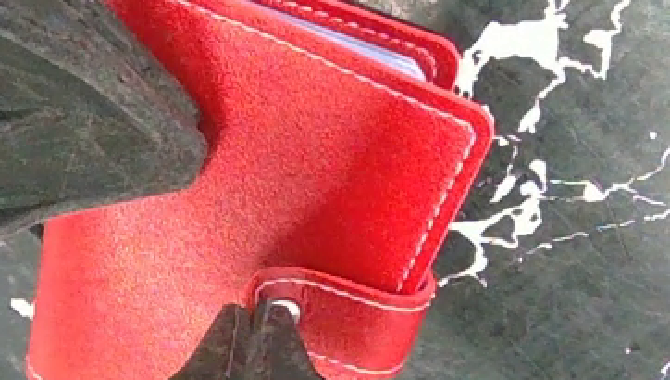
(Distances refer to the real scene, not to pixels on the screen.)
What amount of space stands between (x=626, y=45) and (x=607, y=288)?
1.87 inches

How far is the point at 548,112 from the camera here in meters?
0.147

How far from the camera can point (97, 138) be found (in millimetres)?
123

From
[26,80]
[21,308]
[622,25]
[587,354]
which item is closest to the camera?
[26,80]

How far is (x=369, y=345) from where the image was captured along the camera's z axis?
153 mm

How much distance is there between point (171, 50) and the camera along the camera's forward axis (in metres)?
0.141

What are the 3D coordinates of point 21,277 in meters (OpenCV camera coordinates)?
(-0.081, 0.023, 0.203)

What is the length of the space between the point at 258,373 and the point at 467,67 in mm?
72

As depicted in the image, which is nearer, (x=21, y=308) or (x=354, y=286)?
(x=354, y=286)

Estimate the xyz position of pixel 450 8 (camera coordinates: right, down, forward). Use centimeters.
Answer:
(2.0, -3.2, 14.4)

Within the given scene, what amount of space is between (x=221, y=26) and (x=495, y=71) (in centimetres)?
4.9

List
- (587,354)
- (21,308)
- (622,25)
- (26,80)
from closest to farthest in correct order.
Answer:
(26,80) → (622,25) → (587,354) → (21,308)

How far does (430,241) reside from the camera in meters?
0.144

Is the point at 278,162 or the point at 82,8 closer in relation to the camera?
the point at 82,8

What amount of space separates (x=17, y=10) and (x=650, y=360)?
13.4 centimetres

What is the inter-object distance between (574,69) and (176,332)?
0.092m

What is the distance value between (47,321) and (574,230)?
0.369 ft

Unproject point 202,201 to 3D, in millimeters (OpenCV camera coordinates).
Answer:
(-25, 2, 151)

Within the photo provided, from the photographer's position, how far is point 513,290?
0.537 ft

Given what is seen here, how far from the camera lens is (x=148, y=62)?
12.9 centimetres

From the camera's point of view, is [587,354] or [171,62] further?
[587,354]

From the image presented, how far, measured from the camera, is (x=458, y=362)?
174 mm

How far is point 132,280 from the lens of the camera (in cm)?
16.1
